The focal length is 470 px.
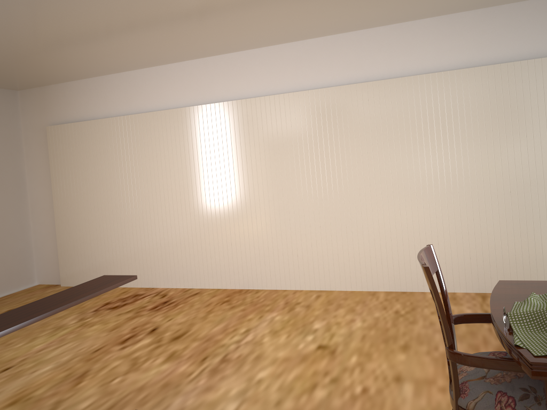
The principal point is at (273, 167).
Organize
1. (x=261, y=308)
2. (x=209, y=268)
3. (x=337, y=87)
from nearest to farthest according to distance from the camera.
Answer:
(x=261, y=308), (x=337, y=87), (x=209, y=268)

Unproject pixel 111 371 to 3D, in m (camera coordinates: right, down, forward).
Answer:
(-1.07, 1.35, 3.13)

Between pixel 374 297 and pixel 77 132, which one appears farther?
pixel 77 132

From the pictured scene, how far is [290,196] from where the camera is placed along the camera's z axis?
4.67m

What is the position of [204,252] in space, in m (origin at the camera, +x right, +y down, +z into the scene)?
(-0.73, 0.91, 5.03)

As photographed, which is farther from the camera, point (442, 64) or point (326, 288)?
point (326, 288)

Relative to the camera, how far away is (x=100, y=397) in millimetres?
2774

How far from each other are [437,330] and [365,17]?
2557 mm

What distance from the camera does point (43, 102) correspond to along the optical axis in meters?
5.80

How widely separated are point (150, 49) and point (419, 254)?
11.9ft

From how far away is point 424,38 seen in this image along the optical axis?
424 cm

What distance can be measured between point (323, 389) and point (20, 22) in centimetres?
320

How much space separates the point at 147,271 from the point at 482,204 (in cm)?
354

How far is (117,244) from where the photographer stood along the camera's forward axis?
5.42 metres

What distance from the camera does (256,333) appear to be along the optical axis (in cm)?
359

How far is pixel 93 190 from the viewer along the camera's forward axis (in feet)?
18.1

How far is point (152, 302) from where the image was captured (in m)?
4.69

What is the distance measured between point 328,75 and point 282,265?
1.93 meters

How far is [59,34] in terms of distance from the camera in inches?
149

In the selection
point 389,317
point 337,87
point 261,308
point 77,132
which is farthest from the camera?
point 77,132

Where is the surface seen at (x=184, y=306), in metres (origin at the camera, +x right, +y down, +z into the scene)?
(-0.85, 1.32, 4.47)

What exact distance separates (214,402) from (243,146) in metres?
2.69

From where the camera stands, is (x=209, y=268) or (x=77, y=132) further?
(x=77, y=132)
